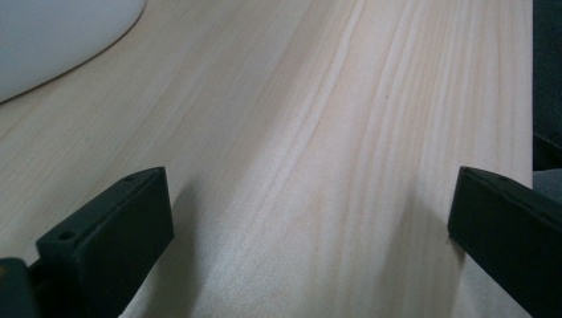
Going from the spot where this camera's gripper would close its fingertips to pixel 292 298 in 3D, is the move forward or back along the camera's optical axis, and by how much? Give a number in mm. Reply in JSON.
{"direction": "back", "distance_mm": 25}

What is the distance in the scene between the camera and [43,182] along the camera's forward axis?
0.105 m

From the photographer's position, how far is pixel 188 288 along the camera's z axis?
0.293ft

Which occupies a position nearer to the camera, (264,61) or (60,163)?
(60,163)

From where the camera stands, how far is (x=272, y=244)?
0.314 feet

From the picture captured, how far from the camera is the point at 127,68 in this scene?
0.130m

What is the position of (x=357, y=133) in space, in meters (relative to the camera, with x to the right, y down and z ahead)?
(0.030, -0.010, 0.115)

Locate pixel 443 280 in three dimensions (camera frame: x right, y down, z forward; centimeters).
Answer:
(5.2, 3.9, 9.1)

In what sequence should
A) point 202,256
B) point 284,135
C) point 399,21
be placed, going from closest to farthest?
1. point 202,256
2. point 284,135
3. point 399,21

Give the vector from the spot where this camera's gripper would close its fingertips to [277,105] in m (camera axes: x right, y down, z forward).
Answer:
(-0.011, -0.030, 0.008)

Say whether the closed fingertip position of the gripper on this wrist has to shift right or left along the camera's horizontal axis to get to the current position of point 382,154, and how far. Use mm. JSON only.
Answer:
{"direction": "right", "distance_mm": 30}

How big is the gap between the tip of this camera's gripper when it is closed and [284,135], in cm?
1.9

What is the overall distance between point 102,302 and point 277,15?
140 mm

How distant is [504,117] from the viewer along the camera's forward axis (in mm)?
120

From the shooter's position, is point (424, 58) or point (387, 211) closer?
point (387, 211)

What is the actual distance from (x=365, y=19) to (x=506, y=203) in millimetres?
117

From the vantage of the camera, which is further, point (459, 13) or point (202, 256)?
point (459, 13)

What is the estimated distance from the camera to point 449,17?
0.483 feet

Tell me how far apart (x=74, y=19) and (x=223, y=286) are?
0.401ft

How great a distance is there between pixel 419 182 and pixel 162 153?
98 mm

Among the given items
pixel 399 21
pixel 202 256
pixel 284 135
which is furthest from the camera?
pixel 399 21

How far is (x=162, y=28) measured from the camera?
0.141 m

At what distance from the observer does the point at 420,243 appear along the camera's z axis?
0.096m

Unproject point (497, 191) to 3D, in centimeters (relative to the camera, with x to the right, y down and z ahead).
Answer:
(4.8, 0.7, 6.4)

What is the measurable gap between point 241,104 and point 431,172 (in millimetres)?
80

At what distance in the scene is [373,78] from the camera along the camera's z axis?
12.9 centimetres

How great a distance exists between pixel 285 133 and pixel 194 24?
0.078 metres
